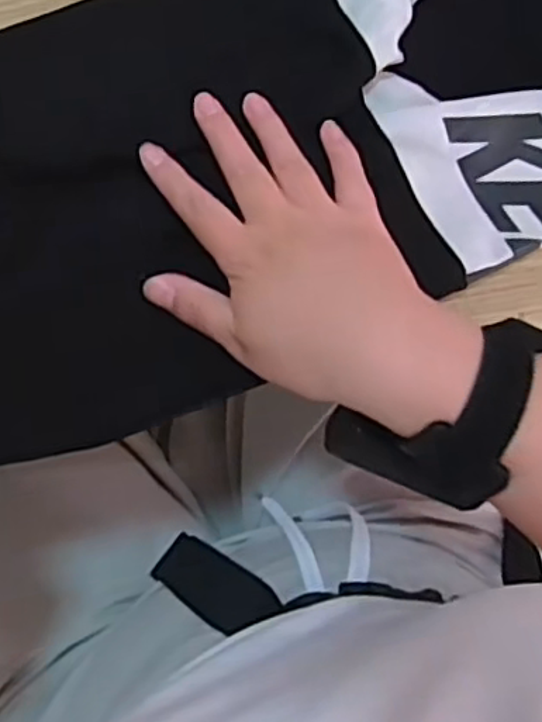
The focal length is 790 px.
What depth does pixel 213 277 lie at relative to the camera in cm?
36.0

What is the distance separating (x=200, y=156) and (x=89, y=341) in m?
0.104

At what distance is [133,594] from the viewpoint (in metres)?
0.541

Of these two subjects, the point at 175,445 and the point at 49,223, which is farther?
the point at 175,445

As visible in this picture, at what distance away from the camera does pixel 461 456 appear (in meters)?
0.318

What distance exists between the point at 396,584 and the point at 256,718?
213mm

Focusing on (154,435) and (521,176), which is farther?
(154,435)

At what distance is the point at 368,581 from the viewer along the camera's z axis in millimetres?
456

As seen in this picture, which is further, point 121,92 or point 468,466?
point 121,92

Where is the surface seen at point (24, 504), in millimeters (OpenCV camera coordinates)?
(-167, 92, 553)

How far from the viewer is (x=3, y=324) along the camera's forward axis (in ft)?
1.080

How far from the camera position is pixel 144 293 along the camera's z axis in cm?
36.2

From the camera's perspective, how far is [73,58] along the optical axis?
36.1 cm

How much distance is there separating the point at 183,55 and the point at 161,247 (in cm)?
10.3

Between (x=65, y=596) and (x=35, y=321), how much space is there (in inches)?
10.36

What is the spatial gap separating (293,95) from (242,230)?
8.1 cm

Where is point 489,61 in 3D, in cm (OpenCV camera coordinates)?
(11.9, -16.2, 41.1)

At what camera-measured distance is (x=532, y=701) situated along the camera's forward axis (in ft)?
0.756

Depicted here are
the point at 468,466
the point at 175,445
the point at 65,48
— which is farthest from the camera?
the point at 175,445

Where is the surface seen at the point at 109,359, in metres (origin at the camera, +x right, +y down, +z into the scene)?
(-0.072, -0.002, 0.355)

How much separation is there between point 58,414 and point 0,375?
30 mm

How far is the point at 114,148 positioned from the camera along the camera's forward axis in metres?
0.364

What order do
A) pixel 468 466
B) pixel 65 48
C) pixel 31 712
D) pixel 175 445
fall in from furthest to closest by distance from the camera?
pixel 175 445, pixel 31 712, pixel 65 48, pixel 468 466
